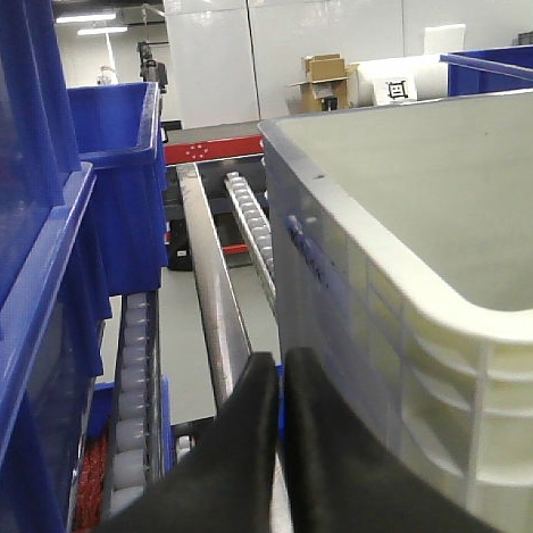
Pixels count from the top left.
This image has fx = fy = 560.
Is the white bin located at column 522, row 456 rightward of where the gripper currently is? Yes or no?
Yes

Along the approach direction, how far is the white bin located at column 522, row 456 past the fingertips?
About 0.022 m

